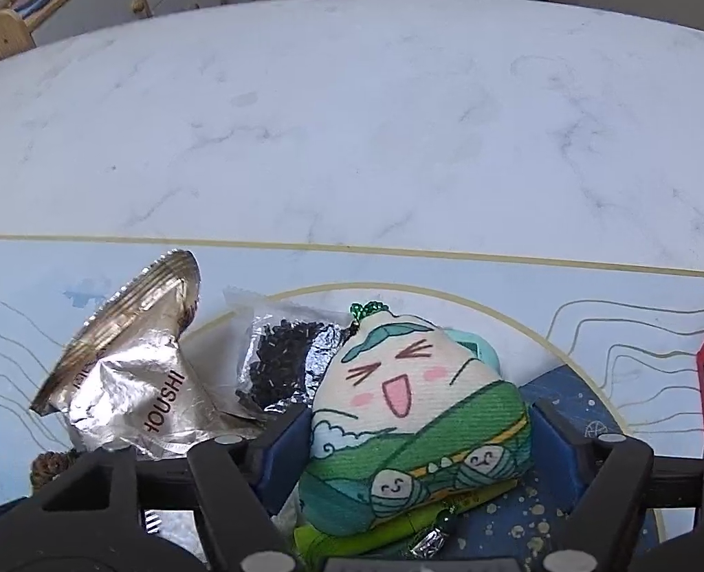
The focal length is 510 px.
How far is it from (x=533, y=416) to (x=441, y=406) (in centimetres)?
2.4

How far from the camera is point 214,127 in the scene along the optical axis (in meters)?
0.332

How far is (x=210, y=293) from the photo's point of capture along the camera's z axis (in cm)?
25.0

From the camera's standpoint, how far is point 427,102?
312 millimetres

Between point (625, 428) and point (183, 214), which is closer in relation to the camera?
point (625, 428)

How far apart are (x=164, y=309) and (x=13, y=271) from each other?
0.611 ft

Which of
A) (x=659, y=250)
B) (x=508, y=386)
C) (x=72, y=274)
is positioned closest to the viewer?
(x=508, y=386)

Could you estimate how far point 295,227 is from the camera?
0.869 feet

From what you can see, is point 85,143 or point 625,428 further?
point 85,143

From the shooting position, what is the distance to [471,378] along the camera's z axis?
13.0cm

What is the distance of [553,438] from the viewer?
0.106 m

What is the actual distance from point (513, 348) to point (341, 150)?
157 mm

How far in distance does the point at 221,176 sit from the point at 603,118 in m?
0.238

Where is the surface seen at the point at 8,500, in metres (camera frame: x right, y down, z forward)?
(-0.175, 0.104, 0.198)

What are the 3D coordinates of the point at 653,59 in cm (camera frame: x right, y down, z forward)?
(22.5, -17.7, 31.7)

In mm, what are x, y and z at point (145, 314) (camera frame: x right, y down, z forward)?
(-79, 11, 186)

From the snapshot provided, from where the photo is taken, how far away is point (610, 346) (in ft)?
0.651

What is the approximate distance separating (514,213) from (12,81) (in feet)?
1.955

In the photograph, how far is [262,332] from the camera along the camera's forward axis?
20.2 centimetres

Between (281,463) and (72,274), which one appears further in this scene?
(72,274)

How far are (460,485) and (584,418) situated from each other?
0.083 meters

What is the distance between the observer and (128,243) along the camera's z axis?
281 mm

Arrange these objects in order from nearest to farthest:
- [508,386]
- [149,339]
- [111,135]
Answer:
[508,386] < [149,339] < [111,135]
